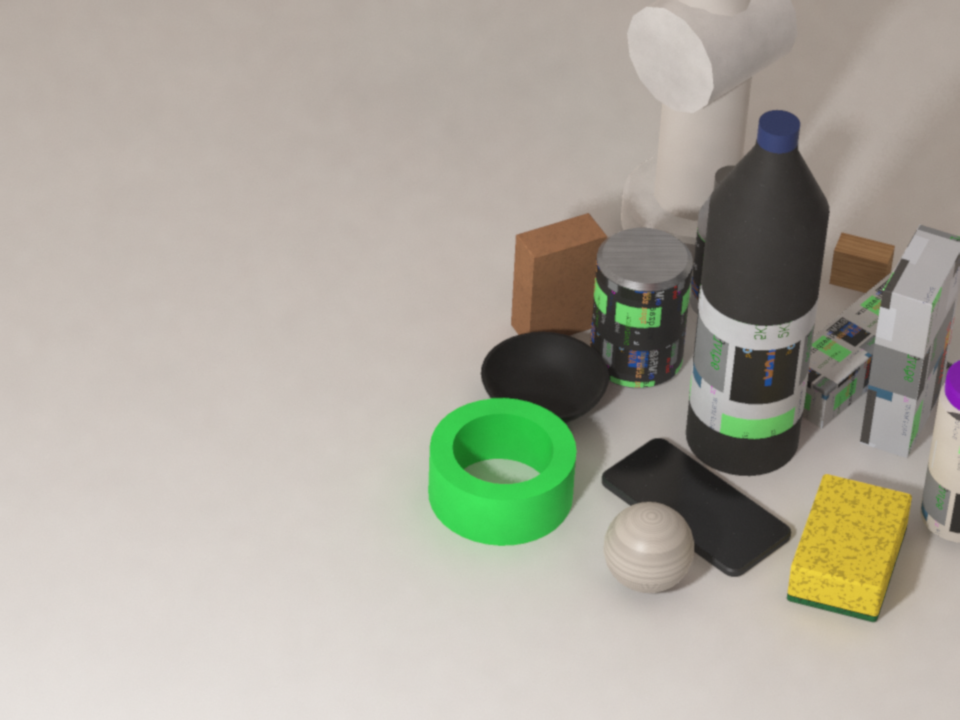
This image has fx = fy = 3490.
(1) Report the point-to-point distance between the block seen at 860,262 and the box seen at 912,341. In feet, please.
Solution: 0.7 feet.
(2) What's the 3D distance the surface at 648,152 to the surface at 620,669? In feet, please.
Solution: 1.9 feet.
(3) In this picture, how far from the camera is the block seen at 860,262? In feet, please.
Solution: 9.2 feet.
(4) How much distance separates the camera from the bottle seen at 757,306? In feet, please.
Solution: 8.4 feet.
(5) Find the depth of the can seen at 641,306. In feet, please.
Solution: 8.8 feet.
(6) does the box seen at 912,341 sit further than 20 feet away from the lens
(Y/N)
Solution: N.
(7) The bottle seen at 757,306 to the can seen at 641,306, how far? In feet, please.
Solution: 0.5 feet.
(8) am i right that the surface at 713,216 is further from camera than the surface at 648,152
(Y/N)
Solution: N.
